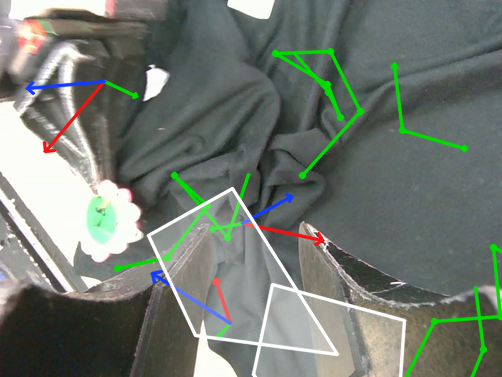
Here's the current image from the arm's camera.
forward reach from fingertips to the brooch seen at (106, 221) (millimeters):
60
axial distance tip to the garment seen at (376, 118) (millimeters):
104
